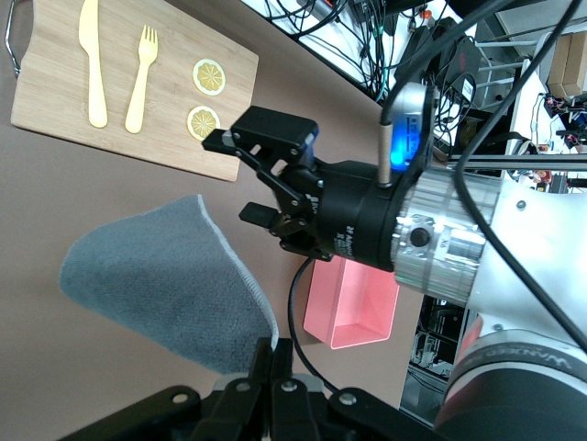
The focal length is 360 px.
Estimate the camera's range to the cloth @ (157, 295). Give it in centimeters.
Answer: Estimated at 20.0 centimeters.
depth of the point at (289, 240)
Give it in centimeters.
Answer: Around 38.5 centimeters.
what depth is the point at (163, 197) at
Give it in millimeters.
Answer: The depth is 609 millimeters.
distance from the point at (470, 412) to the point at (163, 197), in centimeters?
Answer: About 55.1 centimeters.
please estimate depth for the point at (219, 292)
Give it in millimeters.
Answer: 187 millimeters from the camera.
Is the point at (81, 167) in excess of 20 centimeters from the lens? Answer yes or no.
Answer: Yes.
